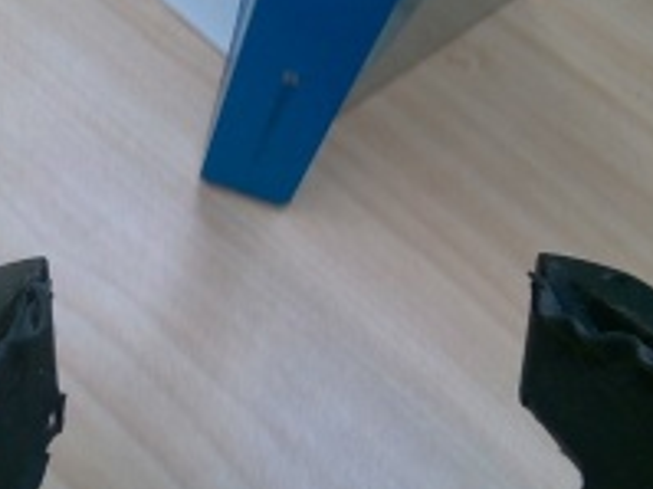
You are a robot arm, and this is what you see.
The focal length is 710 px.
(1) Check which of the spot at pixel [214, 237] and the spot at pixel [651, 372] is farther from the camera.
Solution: The spot at pixel [214, 237].
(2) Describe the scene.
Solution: A blue-faced, box-like object with paler sides stands on a light wood-grain surface, cut off by the top of the view. Two dark, worn-looking gripper fingers show at the left and right edges. The surface between them is empty.
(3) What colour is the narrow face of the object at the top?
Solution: Blue
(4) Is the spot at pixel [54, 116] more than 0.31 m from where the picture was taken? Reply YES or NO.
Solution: NO.
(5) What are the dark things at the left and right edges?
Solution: The gripper's fingers
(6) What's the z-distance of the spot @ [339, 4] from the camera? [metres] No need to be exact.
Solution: 0.15 m.
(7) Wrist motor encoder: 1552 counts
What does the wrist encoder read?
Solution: 1552 counts
